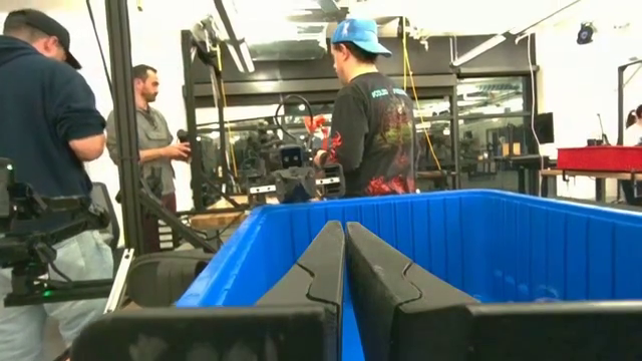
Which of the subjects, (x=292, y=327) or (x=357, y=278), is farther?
(x=357, y=278)

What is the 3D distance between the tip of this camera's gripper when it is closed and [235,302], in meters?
0.179

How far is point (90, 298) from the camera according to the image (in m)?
0.744

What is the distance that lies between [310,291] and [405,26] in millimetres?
5668

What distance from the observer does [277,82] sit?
5486 millimetres

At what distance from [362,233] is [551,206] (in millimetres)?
482

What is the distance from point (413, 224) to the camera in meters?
0.607

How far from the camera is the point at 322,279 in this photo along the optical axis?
0.067 m

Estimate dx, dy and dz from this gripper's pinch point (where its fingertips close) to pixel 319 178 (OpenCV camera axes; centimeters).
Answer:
(-1.2, -1.7, 51.7)

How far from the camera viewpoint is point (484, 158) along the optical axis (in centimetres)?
532.7

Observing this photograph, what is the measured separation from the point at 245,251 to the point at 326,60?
5.501 metres

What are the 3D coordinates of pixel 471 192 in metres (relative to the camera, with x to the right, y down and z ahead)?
(0.290, 0.026, 0.623)

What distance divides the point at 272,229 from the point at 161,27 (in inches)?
108.93

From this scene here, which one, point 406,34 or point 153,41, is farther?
point 406,34

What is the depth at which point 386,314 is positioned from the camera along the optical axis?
68mm

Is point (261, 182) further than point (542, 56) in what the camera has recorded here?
No

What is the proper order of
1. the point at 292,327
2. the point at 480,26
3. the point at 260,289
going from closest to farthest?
the point at 292,327
the point at 260,289
the point at 480,26

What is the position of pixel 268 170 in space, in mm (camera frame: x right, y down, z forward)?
(-101, -14, 639)

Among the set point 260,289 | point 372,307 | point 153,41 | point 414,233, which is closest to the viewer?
point 372,307

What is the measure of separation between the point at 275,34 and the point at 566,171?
152.36 inches

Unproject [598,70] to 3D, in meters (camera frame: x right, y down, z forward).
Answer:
(3.886, -1.500, 4.522)

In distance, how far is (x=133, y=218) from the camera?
728mm

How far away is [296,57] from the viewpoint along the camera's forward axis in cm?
536.6

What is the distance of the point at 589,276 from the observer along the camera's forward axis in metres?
0.396

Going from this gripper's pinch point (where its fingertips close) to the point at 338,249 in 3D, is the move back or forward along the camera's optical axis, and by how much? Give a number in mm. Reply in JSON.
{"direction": "back", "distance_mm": 27}

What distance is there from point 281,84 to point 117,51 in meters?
4.963

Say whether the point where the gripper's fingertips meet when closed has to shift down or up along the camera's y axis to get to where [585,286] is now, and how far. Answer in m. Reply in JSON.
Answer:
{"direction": "down", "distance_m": 0.115}
